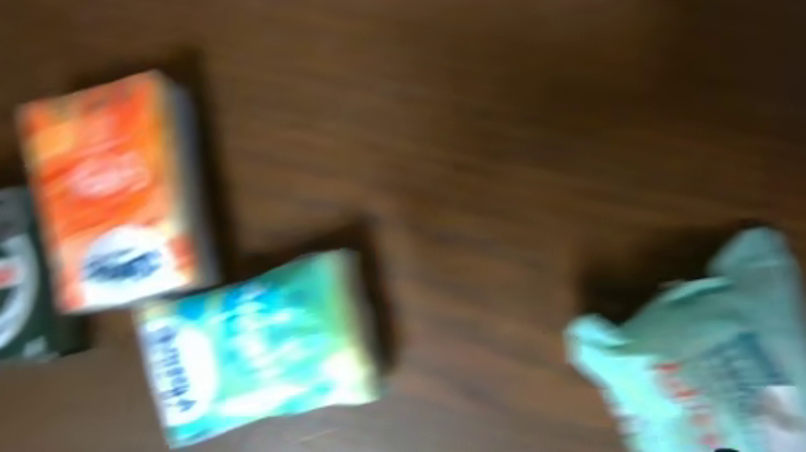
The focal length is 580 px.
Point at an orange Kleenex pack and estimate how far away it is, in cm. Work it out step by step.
Position in the image: (105, 134)
Edges: (96, 87), (143, 297)
Apparent size = √((143 - 96)² + (297 - 87)²) = 215 px
Physical size ≈ 7.1 cm
Distance from the camera = focal length × physical size / apparent size = 580 × 7.1 / 215 = 19.2 cm
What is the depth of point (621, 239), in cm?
20.4
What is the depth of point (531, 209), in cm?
20.6
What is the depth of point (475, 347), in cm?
21.1
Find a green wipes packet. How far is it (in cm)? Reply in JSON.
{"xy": [707, 372], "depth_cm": 16.6}
